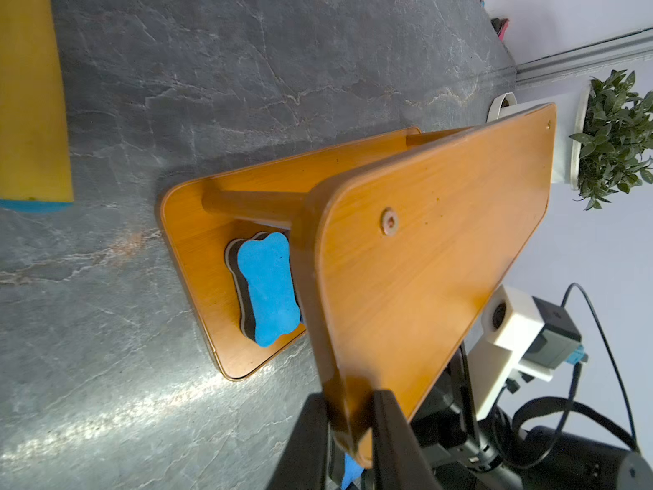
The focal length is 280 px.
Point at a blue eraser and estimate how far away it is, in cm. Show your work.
Pixel: (258, 258)
Endpoints: (253, 237), (276, 339)
Apparent size = √((276 - 253)² + (339 - 237)²) = 105 px
Actual size ≈ 7.2 cm
Distance = focal length × actual size / apparent size = 280 × 7.2 / 105 = 19.2 cm
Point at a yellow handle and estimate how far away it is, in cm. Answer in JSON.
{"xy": [24, 126], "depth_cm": 11.0}
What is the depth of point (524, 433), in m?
0.22
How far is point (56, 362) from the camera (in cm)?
14.0
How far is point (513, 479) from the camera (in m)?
0.21
